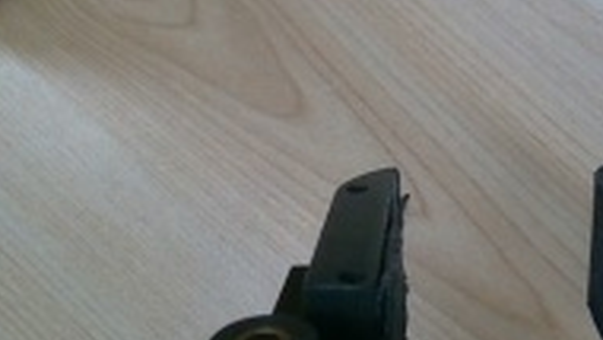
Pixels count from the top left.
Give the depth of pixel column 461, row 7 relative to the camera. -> Close to 161 millimeters.
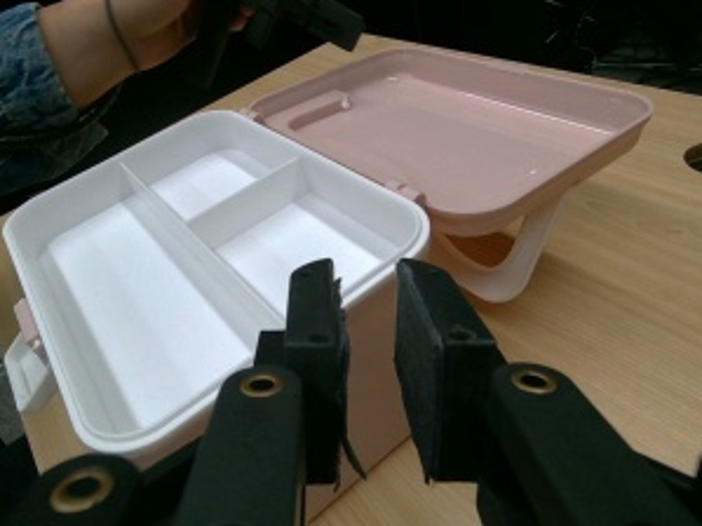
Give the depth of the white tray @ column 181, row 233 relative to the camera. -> Close to 262 millimeters.
